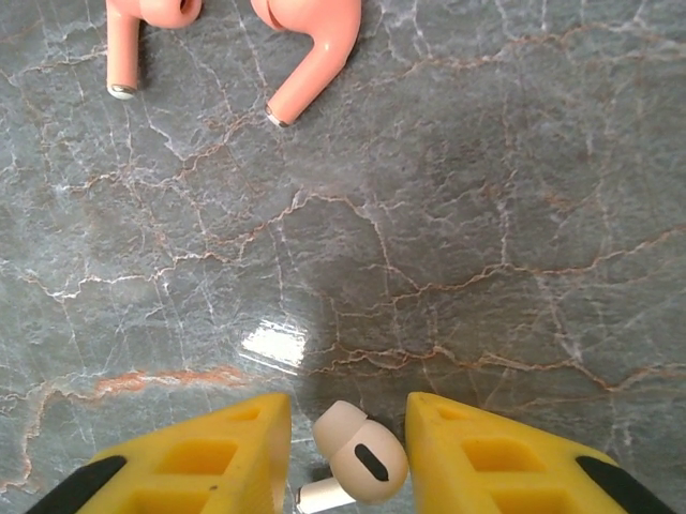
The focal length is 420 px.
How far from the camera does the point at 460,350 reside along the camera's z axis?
87mm

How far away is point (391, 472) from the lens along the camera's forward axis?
85 millimetres

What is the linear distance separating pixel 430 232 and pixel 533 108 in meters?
0.029

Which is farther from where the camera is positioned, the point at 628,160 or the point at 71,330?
the point at 71,330

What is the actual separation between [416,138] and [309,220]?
0.028 m

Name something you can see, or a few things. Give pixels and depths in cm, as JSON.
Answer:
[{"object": "loose white earbud", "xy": [361, 460], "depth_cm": 8.6}]

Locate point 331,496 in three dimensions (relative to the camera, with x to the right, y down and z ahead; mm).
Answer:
(-4, 57, 98)

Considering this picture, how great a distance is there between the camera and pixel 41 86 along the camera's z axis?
0.354ft

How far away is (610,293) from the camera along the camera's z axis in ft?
0.249

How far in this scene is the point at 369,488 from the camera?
8.5 cm

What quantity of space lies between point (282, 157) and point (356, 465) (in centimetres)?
6.6

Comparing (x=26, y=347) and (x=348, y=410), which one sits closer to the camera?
(x=348, y=410)

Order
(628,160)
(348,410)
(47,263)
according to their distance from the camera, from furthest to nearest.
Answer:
(47,263), (348,410), (628,160)

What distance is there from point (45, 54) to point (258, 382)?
0.325ft

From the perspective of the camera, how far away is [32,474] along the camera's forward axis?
14.2cm

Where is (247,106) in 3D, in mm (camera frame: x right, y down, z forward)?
(-22, -32, 91)

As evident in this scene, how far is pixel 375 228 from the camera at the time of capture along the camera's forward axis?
3.44 inches

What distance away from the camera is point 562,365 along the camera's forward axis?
0.266 ft
